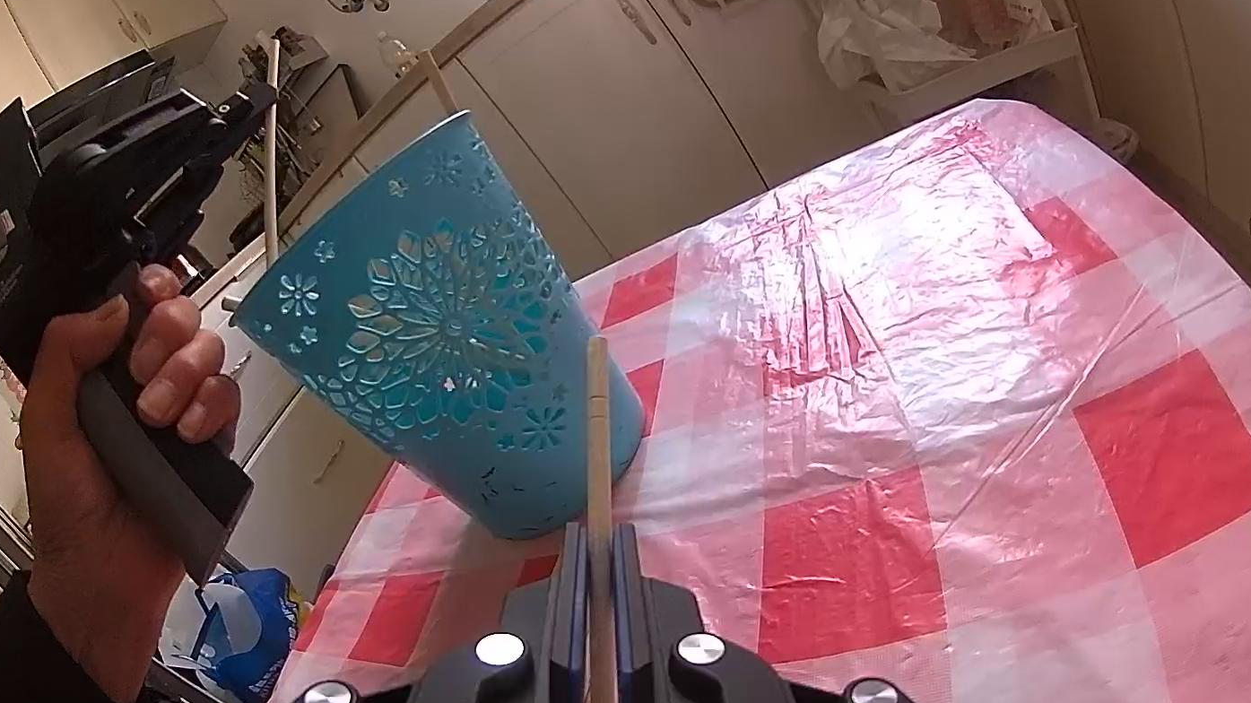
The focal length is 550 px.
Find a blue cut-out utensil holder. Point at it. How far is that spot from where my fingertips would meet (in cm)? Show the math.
Where the fingertips would meet: at (605, 560), depth ≈ 12.9 cm
Blue cut-out utensil holder: at (453, 318), depth ≈ 18.3 cm
Ahead = object depth - fingertip depth = 18.3 - 12.9 = 5.4 cm
Right of the fingertips ≈ -5.1 cm
Down from the fingertips ≈ -6.7 cm
Distance = √(ahead² + right² + down²) = √(5.4² + (-5.1)² + (-6.7)²) = 10.0 cm
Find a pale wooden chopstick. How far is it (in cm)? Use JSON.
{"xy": [596, 427], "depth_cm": 15.2}
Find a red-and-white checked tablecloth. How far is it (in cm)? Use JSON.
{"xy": [1000, 436], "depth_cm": 13.5}
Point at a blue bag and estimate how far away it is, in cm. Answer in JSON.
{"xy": [256, 633], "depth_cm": 63.0}
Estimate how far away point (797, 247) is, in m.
0.281
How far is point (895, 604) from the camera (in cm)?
12.5
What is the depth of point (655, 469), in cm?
22.9
